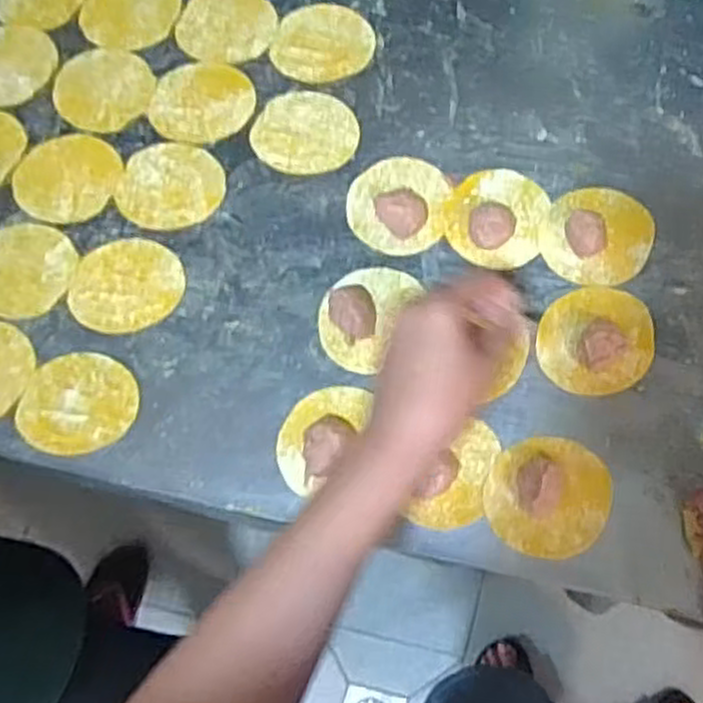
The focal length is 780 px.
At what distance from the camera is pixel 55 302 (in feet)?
2.11

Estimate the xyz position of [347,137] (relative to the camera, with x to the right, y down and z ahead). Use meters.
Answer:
(0.002, -0.171, 0.621)

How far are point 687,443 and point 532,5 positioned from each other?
1.244 ft

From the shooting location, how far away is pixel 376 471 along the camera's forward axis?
0.41m

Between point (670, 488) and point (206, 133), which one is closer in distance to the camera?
point (670, 488)

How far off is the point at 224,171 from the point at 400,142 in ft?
0.46

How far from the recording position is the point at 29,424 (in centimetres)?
61.8

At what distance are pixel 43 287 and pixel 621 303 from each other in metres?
0.43

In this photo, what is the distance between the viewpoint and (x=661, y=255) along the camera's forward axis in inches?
20.89

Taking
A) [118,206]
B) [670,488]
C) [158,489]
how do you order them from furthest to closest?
1. [118,206]
2. [158,489]
3. [670,488]

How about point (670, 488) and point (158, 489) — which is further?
point (158, 489)

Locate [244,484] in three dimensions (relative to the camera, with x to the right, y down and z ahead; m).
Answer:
(-0.066, 0.088, 0.565)

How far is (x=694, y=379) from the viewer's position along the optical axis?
19.68 inches

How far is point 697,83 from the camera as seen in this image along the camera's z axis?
1.823 ft

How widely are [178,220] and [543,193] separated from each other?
0.28m

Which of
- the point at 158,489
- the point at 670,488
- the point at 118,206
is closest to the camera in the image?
the point at 670,488

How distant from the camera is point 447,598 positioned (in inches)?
49.50

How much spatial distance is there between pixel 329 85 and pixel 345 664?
37.66 inches

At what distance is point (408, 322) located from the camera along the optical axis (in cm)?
43.4

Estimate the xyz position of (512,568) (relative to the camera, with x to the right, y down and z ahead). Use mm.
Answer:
(265, 344, 1235)

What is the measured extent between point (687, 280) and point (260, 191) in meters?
0.33

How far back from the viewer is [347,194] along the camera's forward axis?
0.61m

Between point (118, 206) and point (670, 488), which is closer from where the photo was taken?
point (670, 488)
